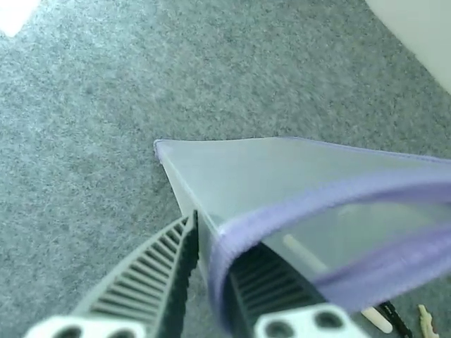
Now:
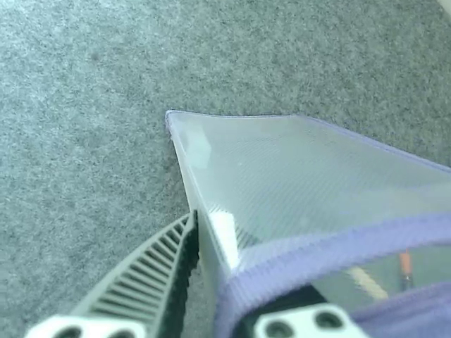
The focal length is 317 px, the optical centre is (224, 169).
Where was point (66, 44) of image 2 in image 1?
[62, 80]
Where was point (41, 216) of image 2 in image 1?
[36, 239]
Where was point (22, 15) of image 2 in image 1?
[22, 54]
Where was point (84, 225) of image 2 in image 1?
[78, 247]
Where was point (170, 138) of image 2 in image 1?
[160, 162]
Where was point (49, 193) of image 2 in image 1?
[44, 217]
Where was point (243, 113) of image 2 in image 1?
[226, 139]
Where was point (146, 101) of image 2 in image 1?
[137, 129]
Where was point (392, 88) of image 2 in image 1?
[361, 114]
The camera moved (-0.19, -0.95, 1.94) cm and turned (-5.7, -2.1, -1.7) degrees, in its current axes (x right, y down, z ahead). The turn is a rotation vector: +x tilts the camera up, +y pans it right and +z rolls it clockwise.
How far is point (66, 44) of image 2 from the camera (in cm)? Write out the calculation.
Match in image 1: (62, 80)
Lens distortion: small
Corrected for the turn = (62, 80) rotated by (5.7, 2.1, 1.7) degrees = (74, 42)
Parallax in x = 74 - 66 = 8 px, too small to triangulate
Estimated depth ≈ 25.0 cm
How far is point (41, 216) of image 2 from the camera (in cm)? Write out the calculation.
Match in image 1: (36, 239)
Lens distortion: small
Corrected for the turn = (36, 239) rotated by (5.7, 2.1, 1.7) degrees = (53, 200)
Parallax in y = 200 - 216 = -16 px
Pixels from centre = 200 - 169 = 31 px
Depth = (focal length · move down - pixels from centre · move ahead) / parallax = (317 · (-0.95) - 31 · 1.94) / (-16) = (-301.15 - 60.14) / (-16) = -361.29 / (-16) = 22.6 cm
